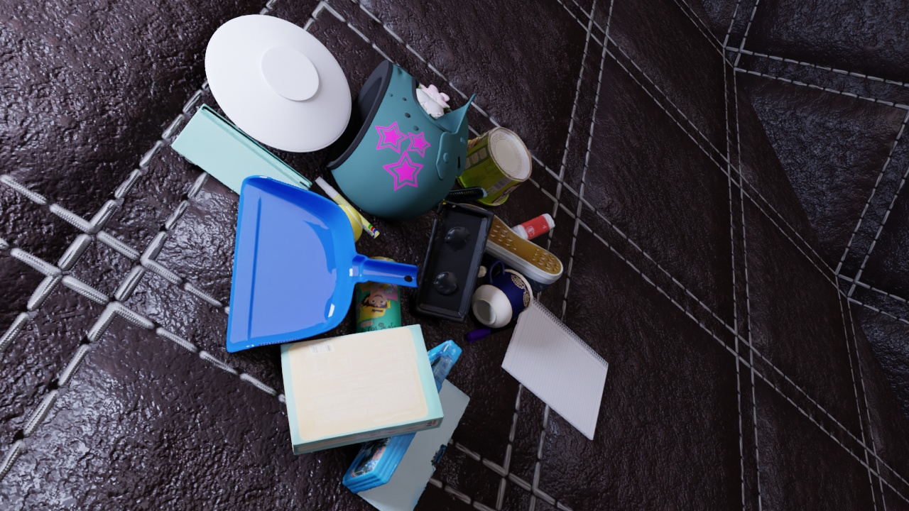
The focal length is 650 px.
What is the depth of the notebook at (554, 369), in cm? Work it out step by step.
Edges: (533, 299), (592, 439)
Actual size across the view ≈ 29.0 cm
Size in pixels = √((592 − 533)² + (439 − 299)²) = 152 px
Depth = focal length × actual size ÷ size in pixels = 650 × 29.0 ÷ 152 = 124.0 cm
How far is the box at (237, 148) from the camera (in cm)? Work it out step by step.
Edges: (197, 109), (307, 189)
Actual size across the view ≈ 20.0 cm
Size in pixels = √((307 − 197)² + (189 − 109)²) = 136 px
Depth = focal length × actual size ÷ size in pixels = 650 × 20.0 ÷ 136 = 95.6 cm
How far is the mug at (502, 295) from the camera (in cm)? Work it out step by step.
Edges: (517, 272), (485, 326)
Actual size across the view ≈ 11.2 cm
Size in pixels = √((517 − 485)² + (326 − 272)²) = 63 px
Depth = focal length × actual size ÷ size in pixels = 650 × 11.2 ÷ 63 = 115.6 cm
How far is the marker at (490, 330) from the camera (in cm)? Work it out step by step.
Edges: (465, 340), (516, 318)
Actual size across the view ≈ 9.9 cm
Size in pixels = √((516 − 465)² + (340 − 318)²) = 56 px
Depth = focal length × actual size ÷ size in pixels = 650 × 9.9 ÷ 56 = 114.9 cm
